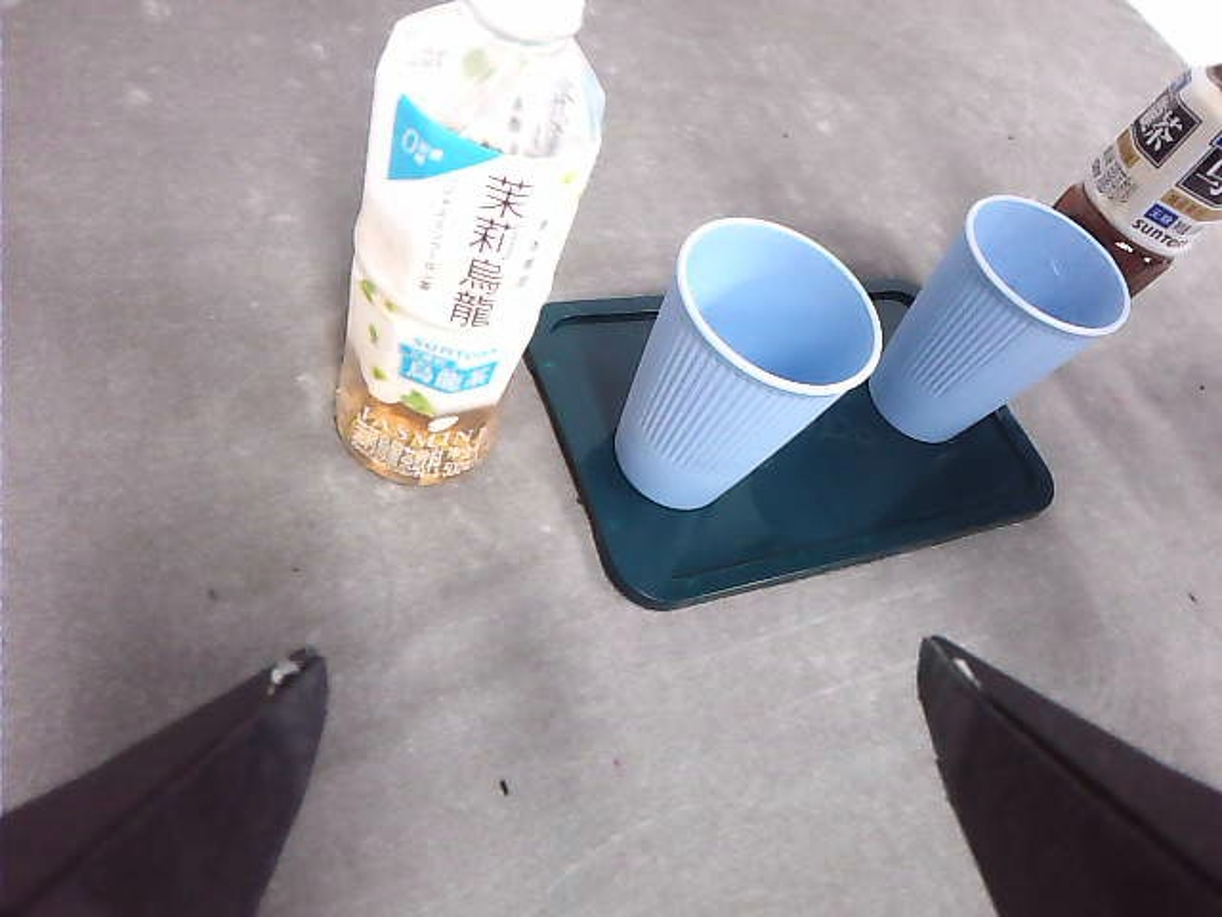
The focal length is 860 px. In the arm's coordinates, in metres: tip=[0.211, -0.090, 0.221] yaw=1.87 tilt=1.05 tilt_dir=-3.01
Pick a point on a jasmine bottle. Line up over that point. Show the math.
Jasmine bottle: at (459, 249)
Going straight down, the gripper lands: below the image
Error right in the image ≈ -0.034 m
Error up in the image ≈ 0.150 m
Image right, in the arm's axes = (cos(yaw), sin(yaw)) = (cos(1.87), sin(1.87)) = (-0.295, 0.956)
Image up, in the arm's axes = (-sin(yaw), cos(yaw)) = (-0.956, -0.295)
Move = error right × image right + error up × image up = -0.034 × (-0.295, 0.956) + 0.150 × (-0.956, -0.295) = (-0.133, -0.077) m
Goal = tip + move = (0.211, -0.090) + (-0.133, -0.077) = (0.078, -0.167) m
Distance to move = √((-0.133)² + (-0.077)²) = 0.154 m
Already lined up (within 0.02 m)? 0.154 ≥ 0.02, so no
